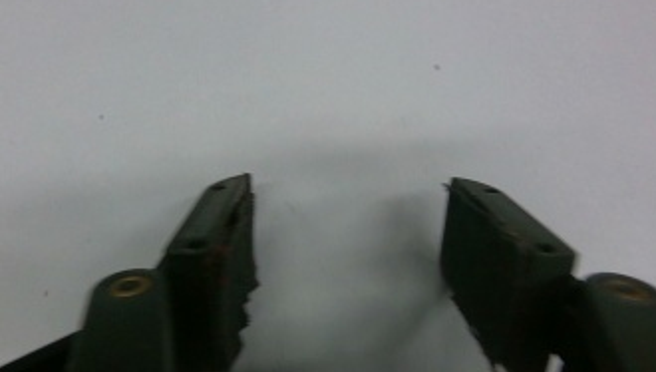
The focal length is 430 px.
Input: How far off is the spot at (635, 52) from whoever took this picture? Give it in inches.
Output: 6.4 inches
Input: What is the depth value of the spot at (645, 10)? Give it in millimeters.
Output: 173 millimeters
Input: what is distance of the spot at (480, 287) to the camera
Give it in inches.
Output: 3.3 inches
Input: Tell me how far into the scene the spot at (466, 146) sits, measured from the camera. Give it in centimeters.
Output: 14.2 centimeters
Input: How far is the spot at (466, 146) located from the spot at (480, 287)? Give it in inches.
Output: 2.7 inches
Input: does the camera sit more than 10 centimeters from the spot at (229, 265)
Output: no
